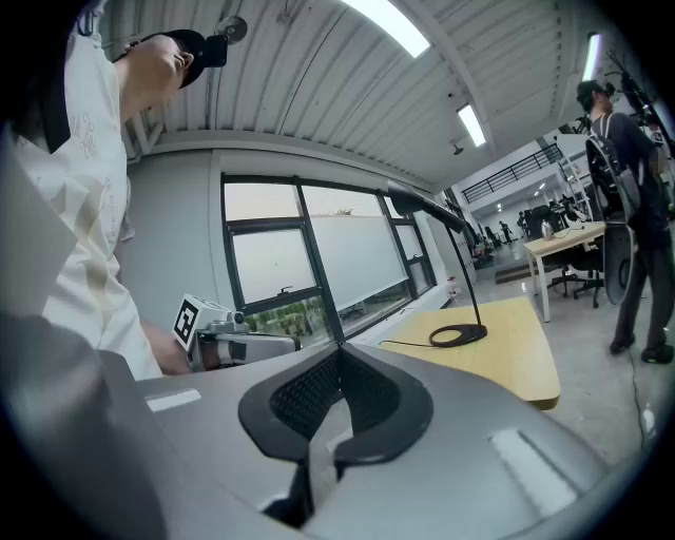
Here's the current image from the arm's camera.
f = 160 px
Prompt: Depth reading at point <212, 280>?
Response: 101 cm

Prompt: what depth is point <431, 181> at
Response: 362 cm

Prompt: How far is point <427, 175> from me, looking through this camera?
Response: 326 cm

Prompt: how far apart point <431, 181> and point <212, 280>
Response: 491 cm

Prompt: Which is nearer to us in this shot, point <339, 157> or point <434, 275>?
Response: Point <339, 157>

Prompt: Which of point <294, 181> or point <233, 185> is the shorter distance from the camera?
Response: Point <233, 185>

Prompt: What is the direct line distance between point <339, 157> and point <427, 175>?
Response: 258 cm

